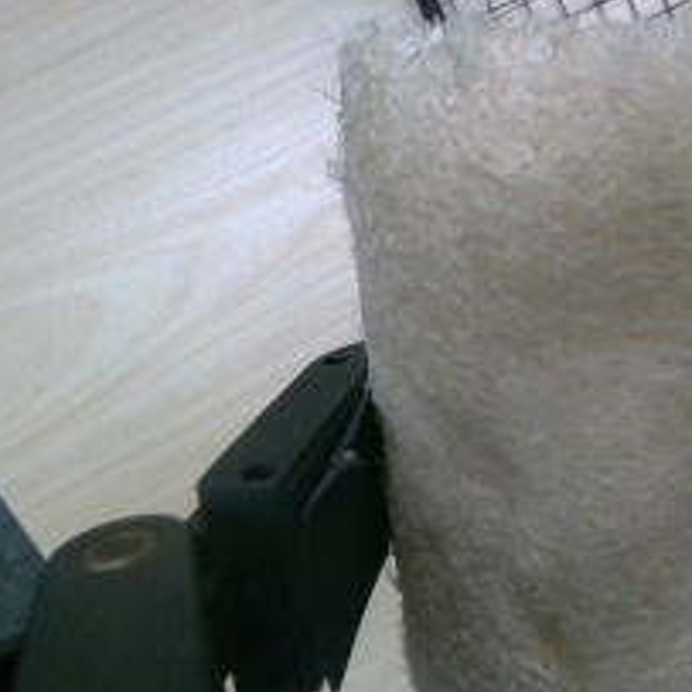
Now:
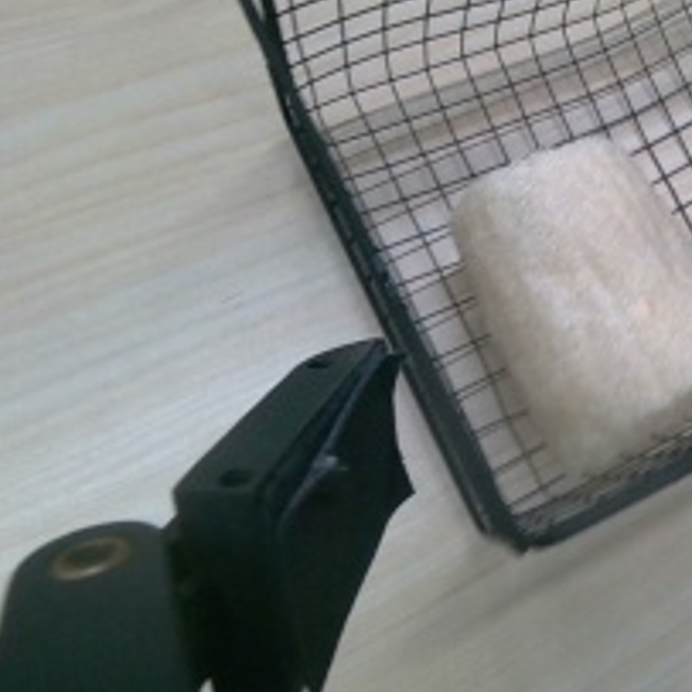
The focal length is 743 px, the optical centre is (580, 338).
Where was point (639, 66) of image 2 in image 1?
out of view
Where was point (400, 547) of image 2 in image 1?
hidden
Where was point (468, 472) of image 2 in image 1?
hidden
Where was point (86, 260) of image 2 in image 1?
[202, 0]
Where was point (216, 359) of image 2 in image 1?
[313, 88]
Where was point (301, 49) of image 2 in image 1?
out of view
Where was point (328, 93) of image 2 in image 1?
out of view
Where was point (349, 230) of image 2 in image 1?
out of view
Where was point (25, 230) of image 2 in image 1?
out of view
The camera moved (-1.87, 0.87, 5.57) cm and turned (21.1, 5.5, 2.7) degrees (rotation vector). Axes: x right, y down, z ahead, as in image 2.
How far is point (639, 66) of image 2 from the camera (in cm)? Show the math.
Same point in image 1: out of view, so can't triangulate
Depth by eye ≈ 27.2 cm
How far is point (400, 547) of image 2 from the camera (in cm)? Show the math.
Same point in image 1: hidden, so can't triangulate
Depth by eye ≈ 22.0 cm
